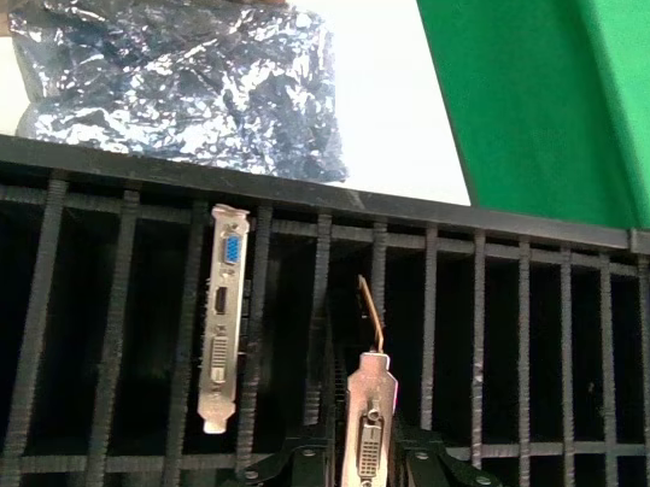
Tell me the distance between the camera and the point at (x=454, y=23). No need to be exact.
843 millimetres.

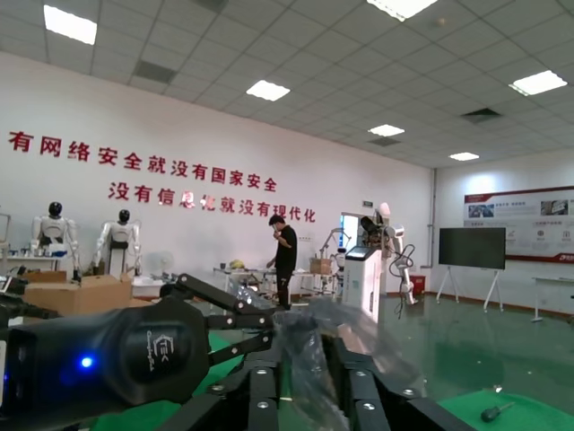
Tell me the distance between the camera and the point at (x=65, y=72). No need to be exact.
5081 millimetres.

